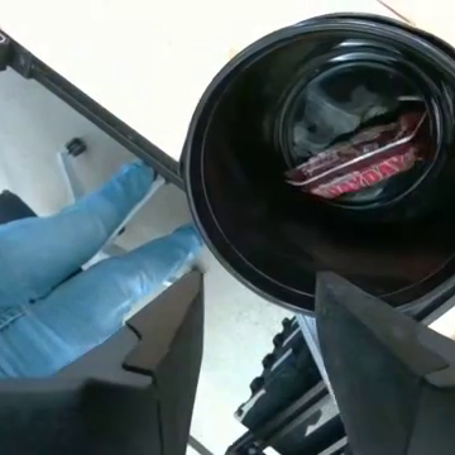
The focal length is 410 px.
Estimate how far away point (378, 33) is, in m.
0.171
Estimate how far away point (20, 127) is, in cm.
163.1
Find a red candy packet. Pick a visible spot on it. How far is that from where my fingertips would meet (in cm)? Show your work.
Where the fingertips would meet: pixel (270, 294), depth ≈ 10.9 cm
Red candy packet: pixel (379, 152), depth ≈ 26.5 cm
Forward = object depth - fingertip depth = 26.5 - 10.9 = 15.6 cm
Right of the fingertips ≈ 8.6 cm
Down from the fingertips ≈ -6.5 cm
Total distance = √(forward² + right² + down²) = √(15.6² + 8.6² + (-6.5)²) = 19.0 cm
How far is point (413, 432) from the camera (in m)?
0.064
